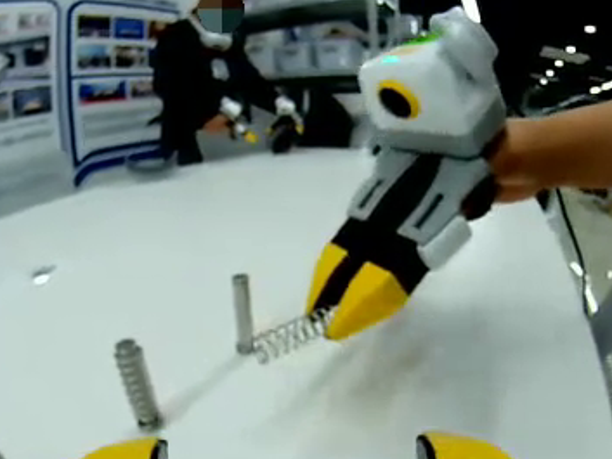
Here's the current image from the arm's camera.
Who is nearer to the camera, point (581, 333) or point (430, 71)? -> point (430, 71)
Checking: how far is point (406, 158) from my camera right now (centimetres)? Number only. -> 23
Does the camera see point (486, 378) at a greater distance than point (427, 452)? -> Yes.
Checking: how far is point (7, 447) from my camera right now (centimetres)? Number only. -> 14
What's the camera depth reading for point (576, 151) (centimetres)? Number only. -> 20
